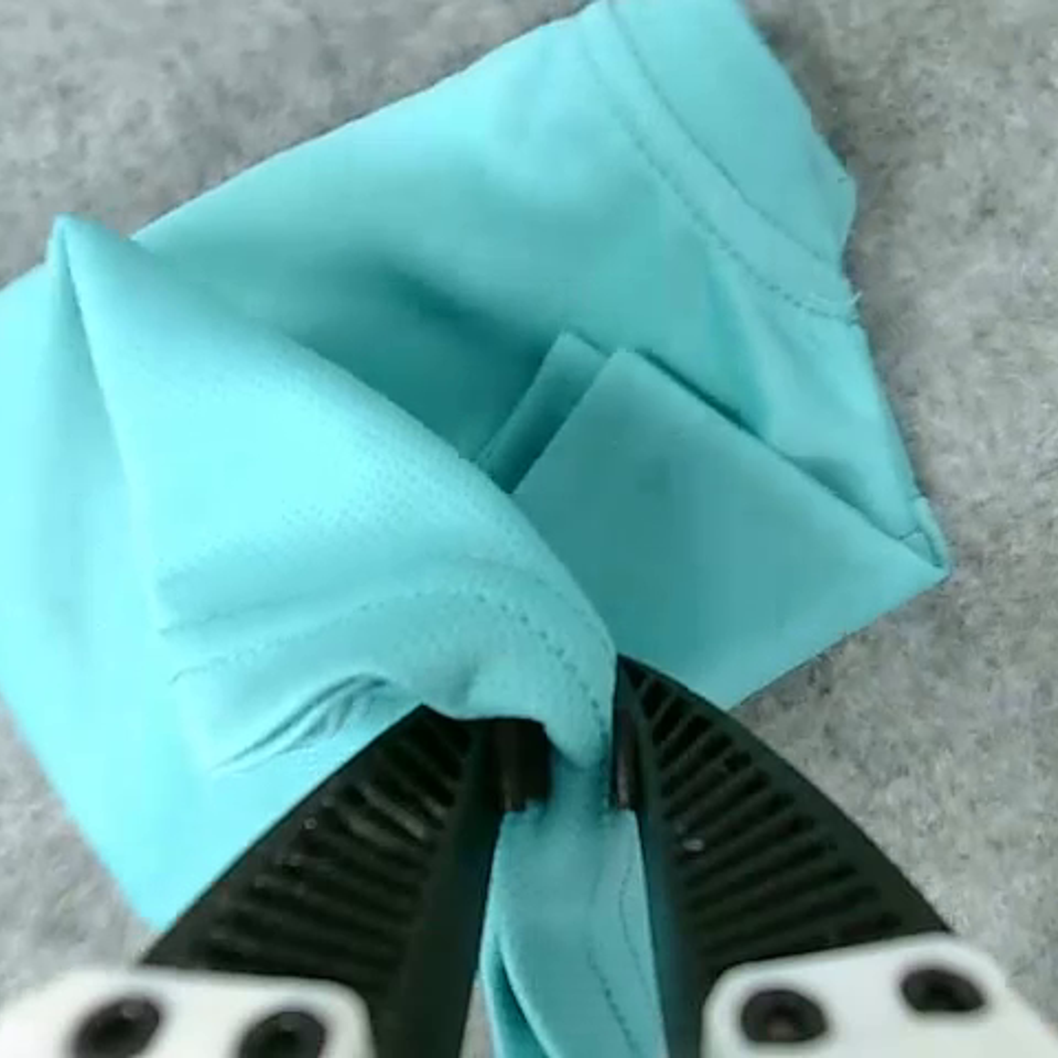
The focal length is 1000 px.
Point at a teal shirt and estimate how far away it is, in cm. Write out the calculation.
Pixel: (486, 397)
Edges: (44, 765), (891, 419)
Apparent size = √((891 - 44)² + (765 - 419)²) = 915 px
Real size ≈ 17.6 cm
Depth = focal length · real size / apparent size = 1000 · 17.6 / 915 = 19.2 cm
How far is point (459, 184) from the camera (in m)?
0.178
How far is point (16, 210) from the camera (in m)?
0.207
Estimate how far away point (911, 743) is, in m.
0.223
